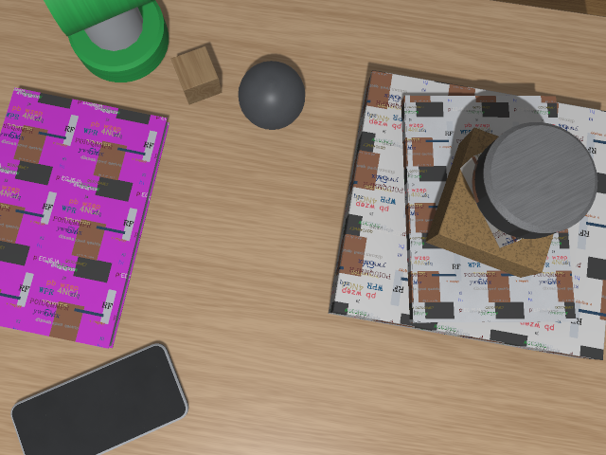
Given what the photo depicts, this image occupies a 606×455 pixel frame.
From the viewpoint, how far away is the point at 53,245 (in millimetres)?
579

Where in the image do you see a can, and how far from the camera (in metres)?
(534, 181), 0.428 metres

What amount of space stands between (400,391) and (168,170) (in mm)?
330

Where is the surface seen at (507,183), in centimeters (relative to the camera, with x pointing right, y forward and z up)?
(15.0, 42.7, 3.2)

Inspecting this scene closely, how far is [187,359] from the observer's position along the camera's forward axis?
0.579 metres

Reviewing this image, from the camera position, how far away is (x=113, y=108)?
0.607 metres

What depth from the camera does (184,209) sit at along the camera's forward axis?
606mm

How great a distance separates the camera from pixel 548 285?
0.534 metres

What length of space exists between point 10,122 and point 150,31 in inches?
6.84

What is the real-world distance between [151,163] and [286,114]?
0.490 ft

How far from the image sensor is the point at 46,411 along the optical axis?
1.829ft

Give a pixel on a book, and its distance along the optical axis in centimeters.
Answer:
[60, 219], 58.4 centimeters

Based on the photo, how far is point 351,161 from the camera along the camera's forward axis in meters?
0.622

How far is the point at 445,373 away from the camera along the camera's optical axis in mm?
586

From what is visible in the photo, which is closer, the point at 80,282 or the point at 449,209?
the point at 449,209

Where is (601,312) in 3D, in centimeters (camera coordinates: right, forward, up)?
(27.9, 54.6, -7.9)

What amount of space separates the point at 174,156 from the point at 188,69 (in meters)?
0.092

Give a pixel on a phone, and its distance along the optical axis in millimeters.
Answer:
(102, 407), 560 millimeters

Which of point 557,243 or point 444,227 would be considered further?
point 557,243

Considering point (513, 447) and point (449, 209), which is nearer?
point (449, 209)
